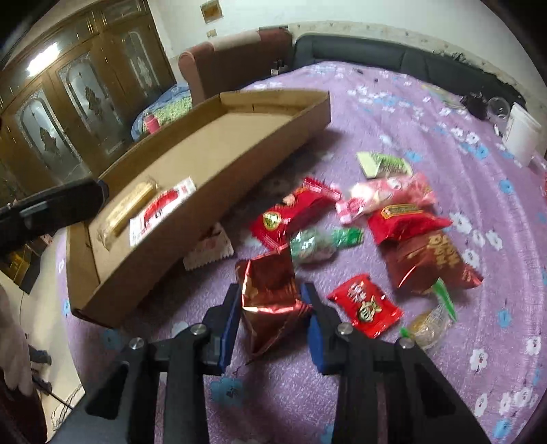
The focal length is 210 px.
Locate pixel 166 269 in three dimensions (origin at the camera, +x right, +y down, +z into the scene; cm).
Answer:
(-6.9, 2.2, 12.9)

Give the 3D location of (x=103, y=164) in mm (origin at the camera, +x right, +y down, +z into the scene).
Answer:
(-2299, -999, 2110)

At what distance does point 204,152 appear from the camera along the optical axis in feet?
0.791

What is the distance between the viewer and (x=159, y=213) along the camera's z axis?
0.501ft

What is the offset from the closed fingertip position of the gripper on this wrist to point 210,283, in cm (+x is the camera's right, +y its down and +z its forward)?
(-4.3, -0.3, 1.4)

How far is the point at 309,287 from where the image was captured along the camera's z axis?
11.1 cm

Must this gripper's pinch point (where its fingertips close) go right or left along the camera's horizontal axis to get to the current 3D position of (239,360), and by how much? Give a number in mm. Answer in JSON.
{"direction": "left", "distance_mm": 19}

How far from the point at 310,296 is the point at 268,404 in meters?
0.069

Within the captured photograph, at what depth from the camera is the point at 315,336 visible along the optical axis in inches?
3.16

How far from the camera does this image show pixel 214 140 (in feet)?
0.843

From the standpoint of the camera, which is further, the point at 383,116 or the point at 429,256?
the point at 383,116

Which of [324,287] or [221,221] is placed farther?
[221,221]

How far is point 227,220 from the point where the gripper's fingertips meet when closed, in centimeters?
7.5

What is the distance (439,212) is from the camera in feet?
0.463

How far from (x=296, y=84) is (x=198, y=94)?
3.512 ft

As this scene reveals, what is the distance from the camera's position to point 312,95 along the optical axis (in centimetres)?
20.6

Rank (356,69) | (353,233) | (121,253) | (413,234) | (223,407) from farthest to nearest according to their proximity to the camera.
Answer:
(356,69), (121,253), (353,233), (413,234), (223,407)

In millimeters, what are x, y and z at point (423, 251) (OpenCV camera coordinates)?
(92, 9, 102)

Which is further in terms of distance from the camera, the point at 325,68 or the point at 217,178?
the point at 325,68

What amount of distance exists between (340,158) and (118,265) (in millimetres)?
211

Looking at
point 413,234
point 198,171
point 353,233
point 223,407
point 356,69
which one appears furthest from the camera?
point 356,69

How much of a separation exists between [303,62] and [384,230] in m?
1.631

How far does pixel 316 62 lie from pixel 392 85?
46.53 inches

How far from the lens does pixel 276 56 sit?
118.3cm

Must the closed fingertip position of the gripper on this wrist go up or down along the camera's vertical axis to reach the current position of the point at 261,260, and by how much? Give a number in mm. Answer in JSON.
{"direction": "up", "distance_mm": 23}

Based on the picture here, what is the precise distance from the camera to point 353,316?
0.345ft

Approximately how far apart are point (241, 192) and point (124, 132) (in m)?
3.166
